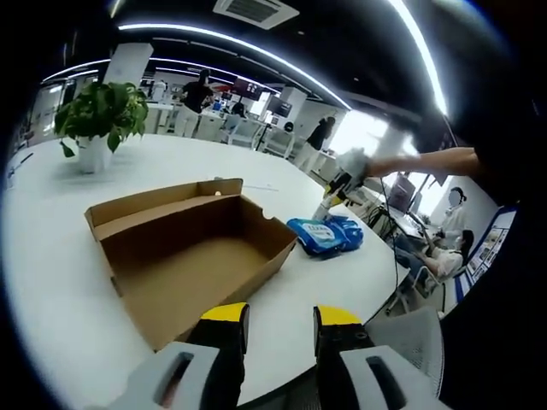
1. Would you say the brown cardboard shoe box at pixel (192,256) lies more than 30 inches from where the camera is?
no
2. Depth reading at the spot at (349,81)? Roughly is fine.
about 117 inches
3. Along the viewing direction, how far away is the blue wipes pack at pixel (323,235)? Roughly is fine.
about 19 inches
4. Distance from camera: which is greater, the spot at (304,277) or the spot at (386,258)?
the spot at (386,258)
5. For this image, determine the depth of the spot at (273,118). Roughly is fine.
about 126 inches
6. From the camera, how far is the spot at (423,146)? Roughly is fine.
about 26 inches
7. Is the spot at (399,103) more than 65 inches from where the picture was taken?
yes
